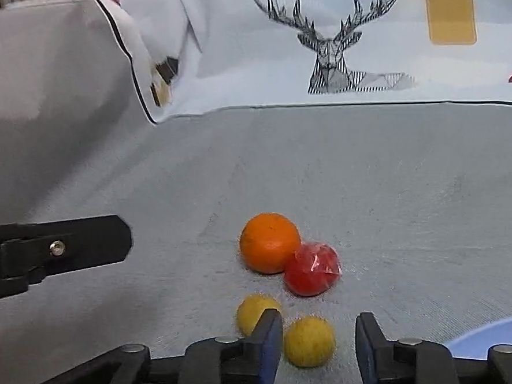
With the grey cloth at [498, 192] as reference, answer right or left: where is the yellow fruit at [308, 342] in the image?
Left
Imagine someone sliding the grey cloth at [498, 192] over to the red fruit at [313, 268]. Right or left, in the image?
Left
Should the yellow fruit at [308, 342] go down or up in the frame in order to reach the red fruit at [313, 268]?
Up
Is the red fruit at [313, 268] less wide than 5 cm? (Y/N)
Y
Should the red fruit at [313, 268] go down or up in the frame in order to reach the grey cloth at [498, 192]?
Up
